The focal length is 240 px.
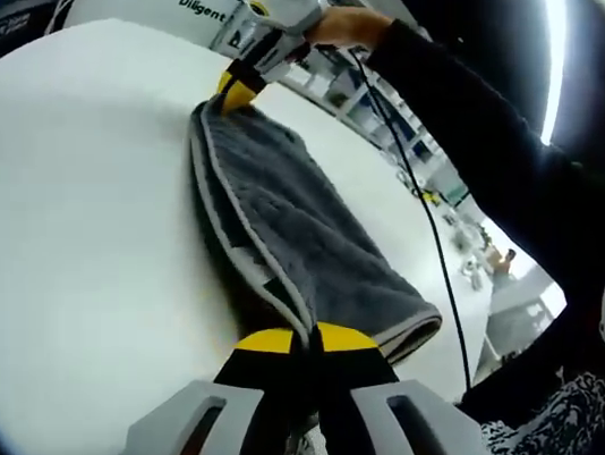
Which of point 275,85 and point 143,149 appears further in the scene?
point 275,85

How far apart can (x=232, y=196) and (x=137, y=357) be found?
0.113 meters

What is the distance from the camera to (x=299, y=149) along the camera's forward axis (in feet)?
1.088

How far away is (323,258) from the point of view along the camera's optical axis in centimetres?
17.4

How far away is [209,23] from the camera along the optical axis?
63.51 inches

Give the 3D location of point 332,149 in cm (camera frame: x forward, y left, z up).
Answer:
(60.4, -7.8, 20.3)

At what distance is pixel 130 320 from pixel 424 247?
58.7cm

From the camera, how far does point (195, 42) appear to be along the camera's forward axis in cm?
172.6

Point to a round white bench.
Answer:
[61,209]

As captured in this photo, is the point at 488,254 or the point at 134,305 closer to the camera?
the point at 134,305

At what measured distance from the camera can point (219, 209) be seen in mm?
152

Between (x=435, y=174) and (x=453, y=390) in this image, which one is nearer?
(x=453, y=390)

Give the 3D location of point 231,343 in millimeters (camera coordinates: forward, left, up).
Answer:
(124, 41, -67)

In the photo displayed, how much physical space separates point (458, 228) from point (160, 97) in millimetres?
1246

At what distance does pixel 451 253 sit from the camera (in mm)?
770

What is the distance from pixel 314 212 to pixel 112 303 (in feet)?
0.578

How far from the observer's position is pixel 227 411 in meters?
0.049

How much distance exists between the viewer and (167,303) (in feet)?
0.375
